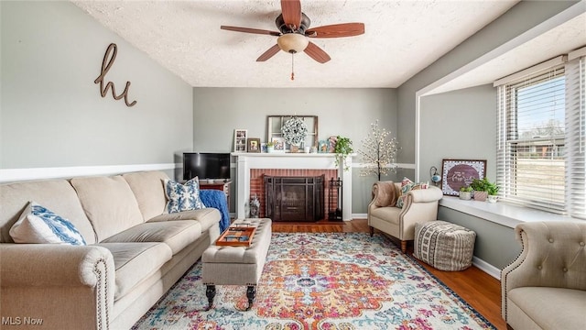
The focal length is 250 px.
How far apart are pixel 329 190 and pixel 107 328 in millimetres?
3839

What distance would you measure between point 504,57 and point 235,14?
258 cm

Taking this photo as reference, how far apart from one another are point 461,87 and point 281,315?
352 cm

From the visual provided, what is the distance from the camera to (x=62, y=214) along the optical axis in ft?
5.91

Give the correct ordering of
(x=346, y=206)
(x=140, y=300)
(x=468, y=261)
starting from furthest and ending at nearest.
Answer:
1. (x=346, y=206)
2. (x=468, y=261)
3. (x=140, y=300)

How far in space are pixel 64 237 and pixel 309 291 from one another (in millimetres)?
1822

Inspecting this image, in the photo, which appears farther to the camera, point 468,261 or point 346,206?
point 346,206

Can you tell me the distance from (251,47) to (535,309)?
3298 millimetres

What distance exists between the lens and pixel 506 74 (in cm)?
282

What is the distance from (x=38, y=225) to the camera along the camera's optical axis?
1435 mm

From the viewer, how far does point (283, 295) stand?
212cm

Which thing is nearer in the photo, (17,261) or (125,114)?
(17,261)

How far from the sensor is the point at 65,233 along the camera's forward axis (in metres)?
1.56

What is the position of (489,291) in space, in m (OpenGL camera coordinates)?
(1.75, -1.12, -2.20)

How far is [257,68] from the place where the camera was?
3.72 meters

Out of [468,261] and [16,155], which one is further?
[468,261]

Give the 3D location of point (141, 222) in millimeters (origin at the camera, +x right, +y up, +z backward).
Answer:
(-1561, -590, -2541)

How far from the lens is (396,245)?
132 inches

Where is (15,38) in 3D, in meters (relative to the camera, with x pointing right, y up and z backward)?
(-2.02, 0.91, -1.79)

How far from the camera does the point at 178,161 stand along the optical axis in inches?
167

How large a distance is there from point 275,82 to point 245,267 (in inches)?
134

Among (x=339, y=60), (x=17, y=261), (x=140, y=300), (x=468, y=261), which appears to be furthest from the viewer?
(x=339, y=60)

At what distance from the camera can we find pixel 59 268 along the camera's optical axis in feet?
3.98
